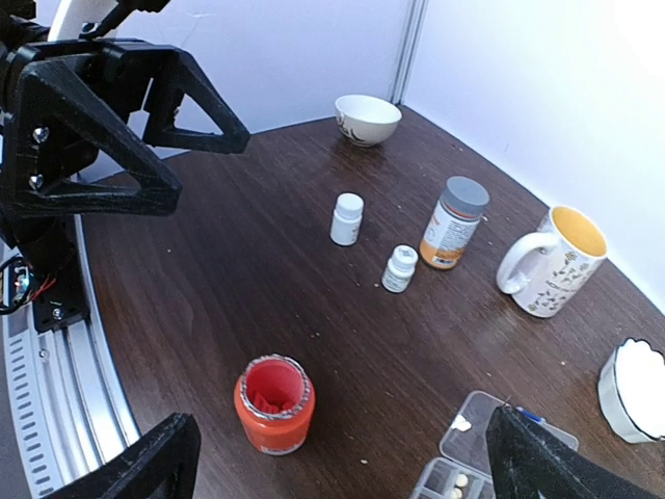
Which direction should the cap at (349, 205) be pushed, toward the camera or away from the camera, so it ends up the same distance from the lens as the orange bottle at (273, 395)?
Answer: Toward the camera.
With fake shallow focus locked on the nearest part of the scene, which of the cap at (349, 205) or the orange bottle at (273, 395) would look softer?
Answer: The cap.
